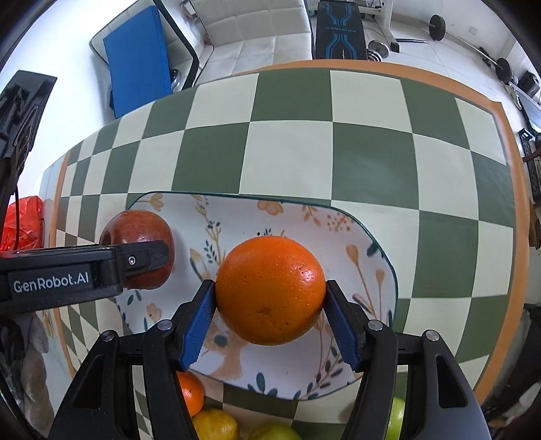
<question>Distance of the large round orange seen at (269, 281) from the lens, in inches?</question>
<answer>Roughly 3.7 inches</answer>
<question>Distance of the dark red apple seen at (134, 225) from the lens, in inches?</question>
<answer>Roughly 4.9 inches</answer>
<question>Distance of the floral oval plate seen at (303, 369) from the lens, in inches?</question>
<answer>Roughly 5.7 inches</answer>
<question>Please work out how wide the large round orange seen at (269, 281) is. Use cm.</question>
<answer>Roughly 5.6 centimeters</answer>
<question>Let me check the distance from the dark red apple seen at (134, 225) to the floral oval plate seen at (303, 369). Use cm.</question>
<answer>Roughly 17.2 centimeters</answer>
